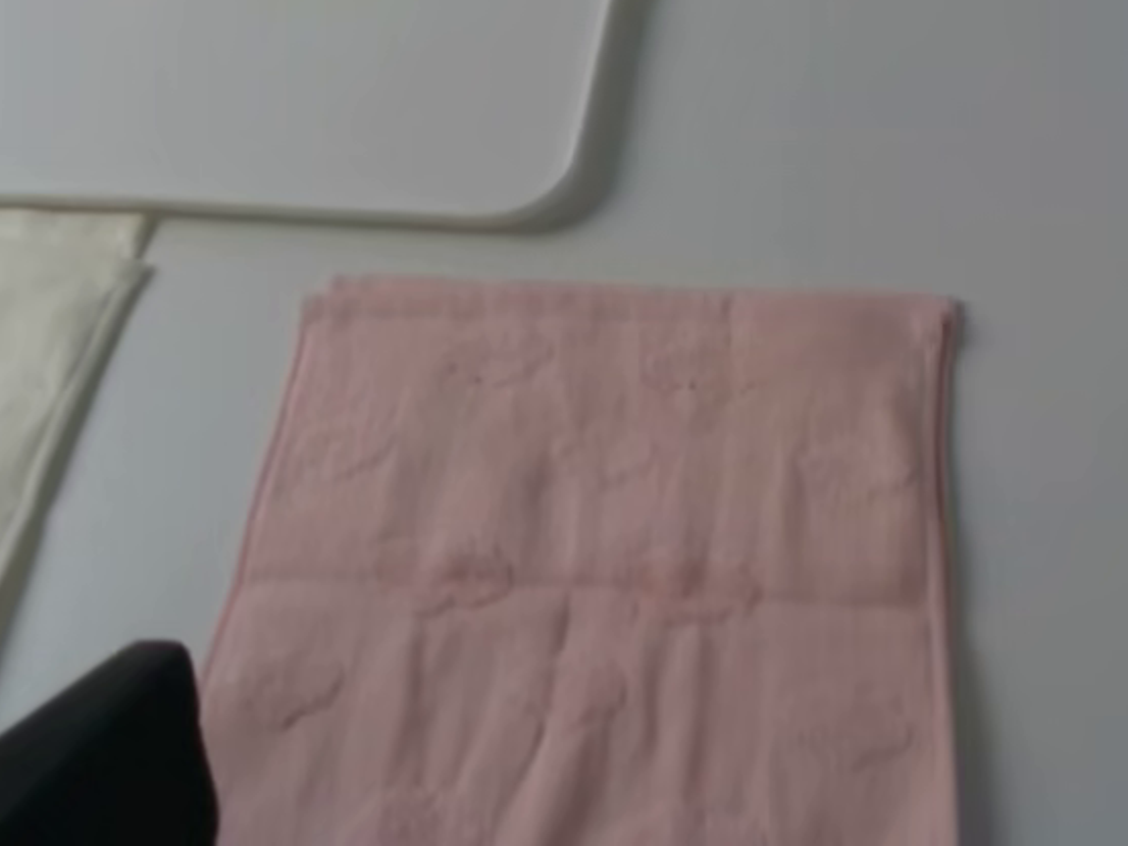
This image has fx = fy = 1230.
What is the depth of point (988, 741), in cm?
36.7
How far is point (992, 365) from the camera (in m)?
0.43
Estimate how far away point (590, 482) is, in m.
0.42
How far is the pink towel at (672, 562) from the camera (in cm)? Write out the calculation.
Actual size ≈ 23.5 cm
Edges: (241, 562), (943, 562)
Apparent size = 943 − 241 = 702 px
Distance = focal length × actual size / apparent size = 1230 × 23.5 / 702 = 41.2 cm
